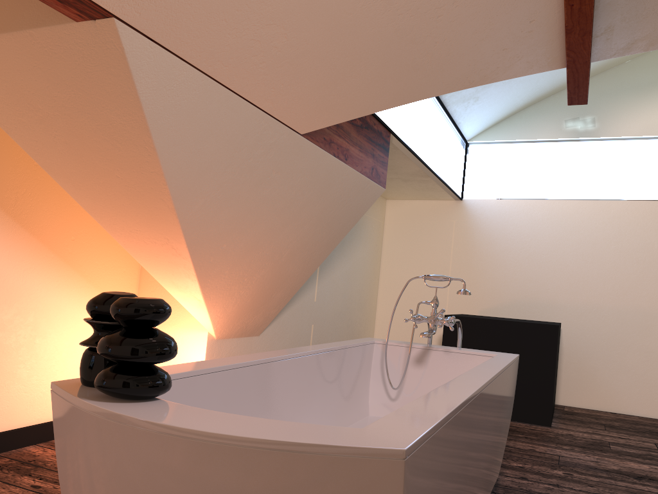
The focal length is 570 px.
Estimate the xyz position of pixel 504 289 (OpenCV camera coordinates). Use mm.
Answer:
(1713, 195, 5550)

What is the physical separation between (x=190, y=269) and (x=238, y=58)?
1.10m

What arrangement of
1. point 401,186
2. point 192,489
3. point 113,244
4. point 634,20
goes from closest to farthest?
point 192,489, point 634,20, point 113,244, point 401,186

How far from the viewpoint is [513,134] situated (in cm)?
566

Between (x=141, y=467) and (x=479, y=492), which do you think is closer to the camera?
(x=141, y=467)

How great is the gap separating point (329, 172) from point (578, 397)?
146 inches

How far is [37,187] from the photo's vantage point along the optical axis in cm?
282

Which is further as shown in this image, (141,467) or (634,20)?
(634,20)

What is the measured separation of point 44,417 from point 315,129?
2041 millimetres

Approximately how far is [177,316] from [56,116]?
66.3 inches

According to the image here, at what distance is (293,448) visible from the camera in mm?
926

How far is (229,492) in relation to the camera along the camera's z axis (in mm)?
954

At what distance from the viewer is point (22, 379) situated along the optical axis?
9.26 feet

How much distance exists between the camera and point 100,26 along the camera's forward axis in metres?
1.51

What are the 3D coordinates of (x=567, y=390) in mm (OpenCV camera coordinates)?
(2214, 1121, 5282)

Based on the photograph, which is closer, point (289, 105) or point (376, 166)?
point (289, 105)

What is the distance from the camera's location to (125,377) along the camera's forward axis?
1.09m

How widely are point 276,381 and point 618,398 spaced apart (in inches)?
167

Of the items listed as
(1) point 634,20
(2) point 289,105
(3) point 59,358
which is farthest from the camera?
(3) point 59,358

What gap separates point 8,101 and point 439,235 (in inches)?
178

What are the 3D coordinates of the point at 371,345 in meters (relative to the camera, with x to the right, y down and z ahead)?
(0.22, 0.39, 2.95)

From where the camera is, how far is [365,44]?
203cm

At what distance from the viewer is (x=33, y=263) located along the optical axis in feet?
9.26
